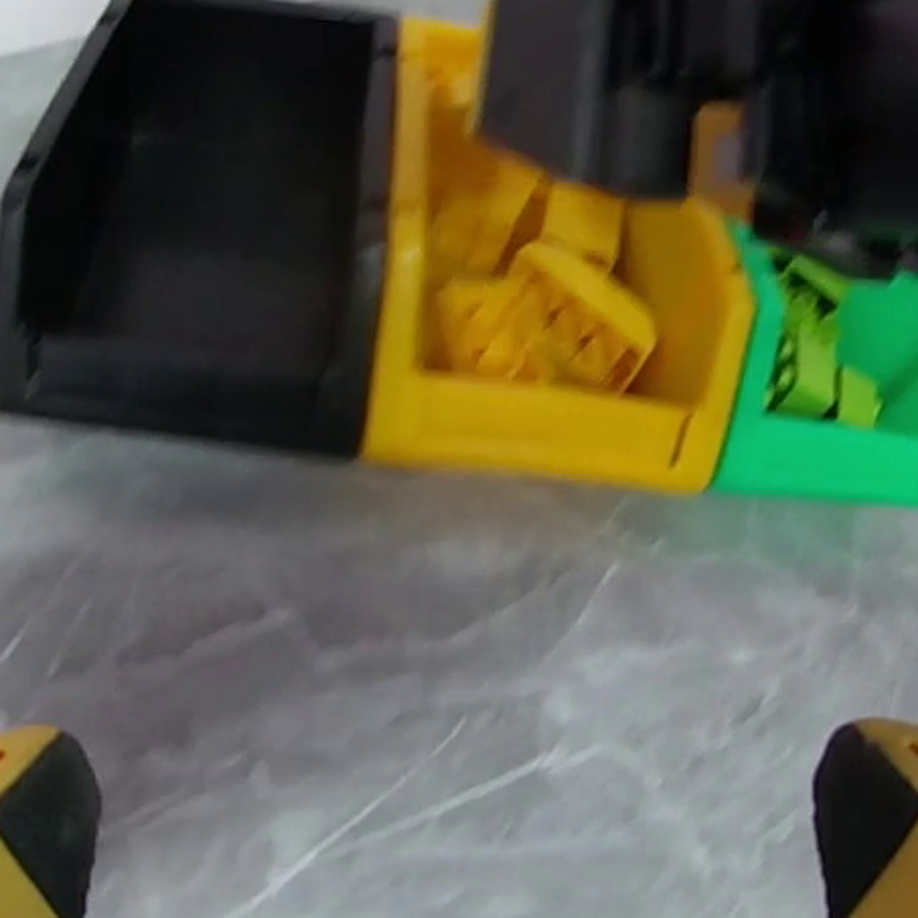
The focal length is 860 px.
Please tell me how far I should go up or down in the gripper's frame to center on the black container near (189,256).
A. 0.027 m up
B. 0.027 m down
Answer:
B
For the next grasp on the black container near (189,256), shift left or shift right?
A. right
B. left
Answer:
B
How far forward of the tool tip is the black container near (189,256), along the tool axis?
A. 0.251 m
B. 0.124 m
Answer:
A
